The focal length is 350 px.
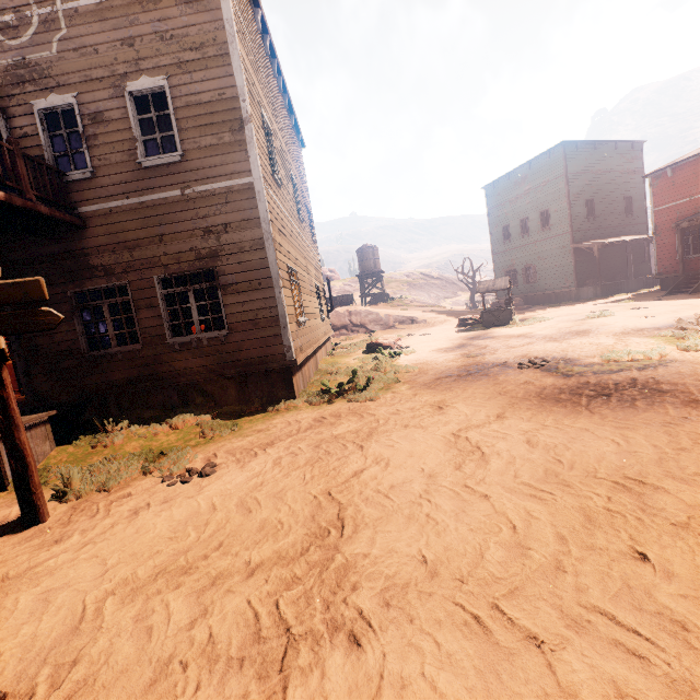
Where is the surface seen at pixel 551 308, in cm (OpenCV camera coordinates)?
(1286, -261, 2231)

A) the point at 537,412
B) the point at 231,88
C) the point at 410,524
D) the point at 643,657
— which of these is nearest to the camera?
the point at 643,657

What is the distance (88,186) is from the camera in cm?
763

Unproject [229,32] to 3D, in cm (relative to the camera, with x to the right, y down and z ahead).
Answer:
(-249, -655, 722)

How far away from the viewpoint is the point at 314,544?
2.94 metres

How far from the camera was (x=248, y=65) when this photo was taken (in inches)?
323

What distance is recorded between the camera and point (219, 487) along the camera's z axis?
14.0 ft

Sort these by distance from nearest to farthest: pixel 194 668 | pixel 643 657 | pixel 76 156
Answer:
pixel 643 657 < pixel 194 668 < pixel 76 156

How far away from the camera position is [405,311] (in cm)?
2942

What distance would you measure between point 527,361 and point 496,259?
26.8 m

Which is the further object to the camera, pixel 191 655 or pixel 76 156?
pixel 76 156

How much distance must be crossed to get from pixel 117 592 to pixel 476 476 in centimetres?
328

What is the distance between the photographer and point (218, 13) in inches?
284

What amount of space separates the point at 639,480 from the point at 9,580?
5.67 m

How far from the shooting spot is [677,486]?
291cm

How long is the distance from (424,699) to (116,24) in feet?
37.3

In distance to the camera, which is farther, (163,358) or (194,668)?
(163,358)

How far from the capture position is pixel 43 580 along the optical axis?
10.1ft

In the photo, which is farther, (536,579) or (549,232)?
(549,232)

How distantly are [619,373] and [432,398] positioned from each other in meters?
3.39

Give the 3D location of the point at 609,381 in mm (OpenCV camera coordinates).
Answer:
(4459, 535, 6008)

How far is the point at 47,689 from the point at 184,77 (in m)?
9.52

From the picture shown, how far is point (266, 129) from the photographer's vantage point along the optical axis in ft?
31.3
